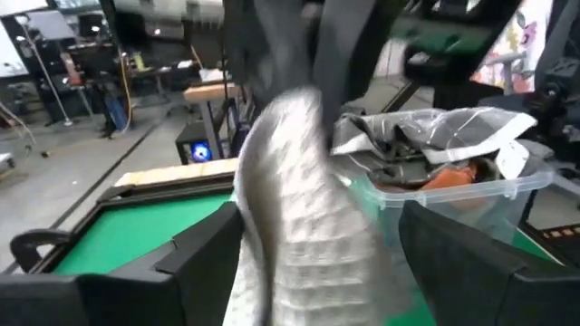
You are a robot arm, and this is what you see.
[request] Which one is more distant from the lens: pixel column 412, row 177 or pixel column 114, row 17?
[reply] Pixel column 412, row 177.
[request] Need depth of pixel column 484, row 154 from the camera. A rough figure will do.
[reply] 398 mm.
[request] From this vantage point, how far off is pixel column 53, row 36? A rough figure will do.
[reply] 3738 mm.
[request] What distance is pixel column 188, row 243 from the camera at? A rough figure will do.
[reply] 73 mm.
[request] So how far away from us is pixel column 327, row 185 in this picture? A rough figure will do.
[reply] 98 mm.
[request] Please report the distance between the lens and pixel column 104, row 90. A rough figure will do.
[reply] 3950 mm.
[request] Let me check the distance from pixel column 53, row 36 to pixel column 114, row 17. A rough figure will do.
[reply] 4946 mm.
